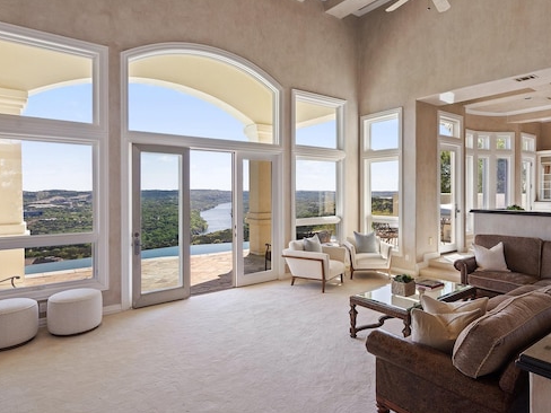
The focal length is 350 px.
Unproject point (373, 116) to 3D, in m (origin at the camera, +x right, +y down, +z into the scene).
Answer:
(1.92, -1.76, 6.72)

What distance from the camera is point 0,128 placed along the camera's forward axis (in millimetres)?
3925

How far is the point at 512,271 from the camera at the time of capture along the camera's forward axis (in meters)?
4.52

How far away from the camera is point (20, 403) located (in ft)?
8.83

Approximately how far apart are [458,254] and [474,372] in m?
6.13

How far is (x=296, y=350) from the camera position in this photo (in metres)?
3.35

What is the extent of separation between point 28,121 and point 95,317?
2.29 m

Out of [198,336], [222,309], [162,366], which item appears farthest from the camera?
[222,309]

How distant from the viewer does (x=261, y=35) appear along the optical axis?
5.74 metres

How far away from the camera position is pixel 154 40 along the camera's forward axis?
4781 mm

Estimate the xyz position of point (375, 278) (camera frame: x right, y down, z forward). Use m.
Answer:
(1.74, 1.23, 5.99)

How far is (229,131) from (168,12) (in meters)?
1.80

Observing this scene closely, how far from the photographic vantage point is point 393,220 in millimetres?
6635

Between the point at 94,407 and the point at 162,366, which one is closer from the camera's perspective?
the point at 94,407

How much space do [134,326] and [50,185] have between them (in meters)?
1.92

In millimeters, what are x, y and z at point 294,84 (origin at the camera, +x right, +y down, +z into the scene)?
(341, -2165, 6131)

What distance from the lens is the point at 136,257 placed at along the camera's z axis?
4766 millimetres

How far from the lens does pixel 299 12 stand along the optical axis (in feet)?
20.3

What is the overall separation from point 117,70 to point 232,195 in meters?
2.32

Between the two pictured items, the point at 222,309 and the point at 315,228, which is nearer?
the point at 222,309

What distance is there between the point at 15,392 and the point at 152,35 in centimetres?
418

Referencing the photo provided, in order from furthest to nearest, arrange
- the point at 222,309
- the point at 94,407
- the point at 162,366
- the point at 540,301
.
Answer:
1. the point at 222,309
2. the point at 162,366
3. the point at 94,407
4. the point at 540,301

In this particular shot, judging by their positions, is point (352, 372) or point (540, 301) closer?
point (540, 301)
